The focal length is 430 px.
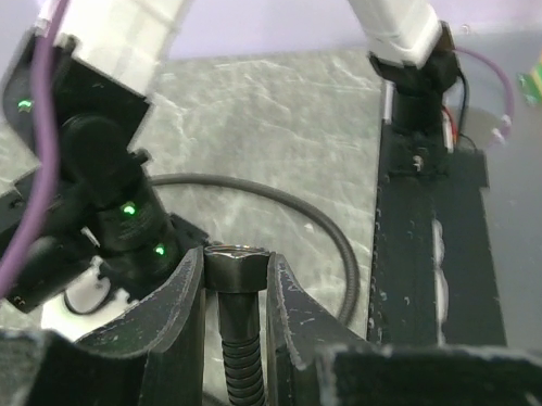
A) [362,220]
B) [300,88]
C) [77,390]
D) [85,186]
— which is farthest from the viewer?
[300,88]

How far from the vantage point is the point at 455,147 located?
548 millimetres

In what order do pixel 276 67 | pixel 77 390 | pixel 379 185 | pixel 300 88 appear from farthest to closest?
pixel 276 67 > pixel 300 88 > pixel 379 185 > pixel 77 390

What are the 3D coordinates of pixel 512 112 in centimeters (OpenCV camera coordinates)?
(32.2, -12.1, 57.5)

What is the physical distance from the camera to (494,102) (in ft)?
1.955

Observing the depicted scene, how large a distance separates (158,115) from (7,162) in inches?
10.68

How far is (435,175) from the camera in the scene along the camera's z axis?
517 mm

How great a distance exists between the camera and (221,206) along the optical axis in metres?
0.549

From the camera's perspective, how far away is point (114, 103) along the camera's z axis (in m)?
0.244

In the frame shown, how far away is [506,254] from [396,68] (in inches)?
9.03

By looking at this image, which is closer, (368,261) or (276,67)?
(368,261)

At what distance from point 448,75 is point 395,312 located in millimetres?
270

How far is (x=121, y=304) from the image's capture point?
1.171ft

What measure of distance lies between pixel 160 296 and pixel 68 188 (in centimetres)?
18.6

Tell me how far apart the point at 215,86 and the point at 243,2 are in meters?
0.174

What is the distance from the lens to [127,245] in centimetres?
30.1

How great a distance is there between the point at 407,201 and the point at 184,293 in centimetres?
43.6

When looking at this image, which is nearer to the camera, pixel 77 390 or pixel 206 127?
pixel 77 390

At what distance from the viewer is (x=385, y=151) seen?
1.848 feet

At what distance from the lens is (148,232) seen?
306mm

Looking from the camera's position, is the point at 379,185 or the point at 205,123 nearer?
the point at 379,185

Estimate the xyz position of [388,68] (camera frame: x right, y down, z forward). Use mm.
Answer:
(134, -154, 493)

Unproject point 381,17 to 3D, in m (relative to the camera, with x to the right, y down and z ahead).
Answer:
(0.105, -0.175, 0.408)
